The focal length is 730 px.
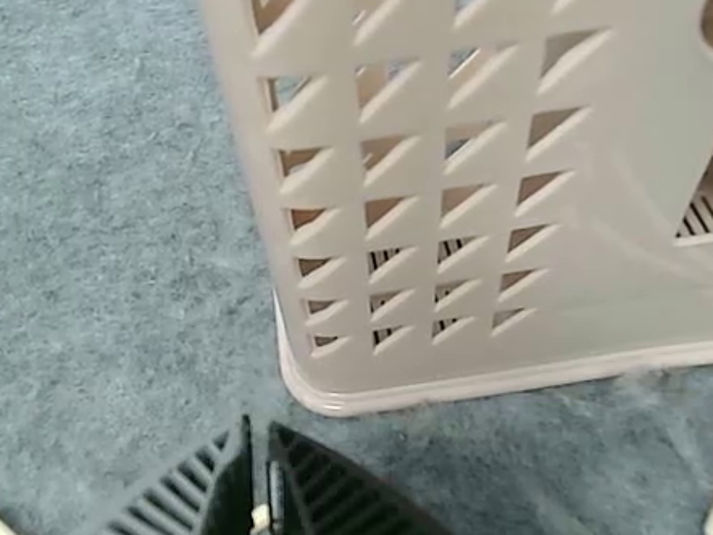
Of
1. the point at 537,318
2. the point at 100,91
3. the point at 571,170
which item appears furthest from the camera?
the point at 100,91

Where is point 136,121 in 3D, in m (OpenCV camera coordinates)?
(-0.083, -0.055, 0.277)

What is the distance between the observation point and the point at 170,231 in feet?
0.796

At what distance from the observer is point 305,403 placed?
19.7 cm

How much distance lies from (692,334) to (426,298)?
75mm

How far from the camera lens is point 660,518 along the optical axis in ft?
0.570

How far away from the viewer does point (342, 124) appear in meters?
0.128

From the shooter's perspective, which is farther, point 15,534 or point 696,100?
point 15,534

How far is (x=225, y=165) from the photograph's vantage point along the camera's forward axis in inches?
10.17

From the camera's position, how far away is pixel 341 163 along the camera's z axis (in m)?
0.134

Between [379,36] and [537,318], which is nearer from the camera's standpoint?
[379,36]

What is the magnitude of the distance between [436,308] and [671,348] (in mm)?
64

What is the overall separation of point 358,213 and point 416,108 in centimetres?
2.6

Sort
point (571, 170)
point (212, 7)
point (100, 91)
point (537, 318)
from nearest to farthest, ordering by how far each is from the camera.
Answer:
point (212, 7) → point (571, 170) → point (537, 318) → point (100, 91)

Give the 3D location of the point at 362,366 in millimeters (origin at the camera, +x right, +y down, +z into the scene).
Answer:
(1, 26, 188)

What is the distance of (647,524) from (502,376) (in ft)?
0.157

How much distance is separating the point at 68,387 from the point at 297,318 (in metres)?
0.086

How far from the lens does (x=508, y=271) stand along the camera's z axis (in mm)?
165

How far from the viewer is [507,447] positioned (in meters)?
0.186

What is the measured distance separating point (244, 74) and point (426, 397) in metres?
0.105

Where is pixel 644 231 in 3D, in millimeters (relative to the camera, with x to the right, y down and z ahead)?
(61, -8, 159)

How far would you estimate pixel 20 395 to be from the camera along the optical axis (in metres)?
0.212

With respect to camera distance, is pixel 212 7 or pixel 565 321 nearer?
pixel 212 7
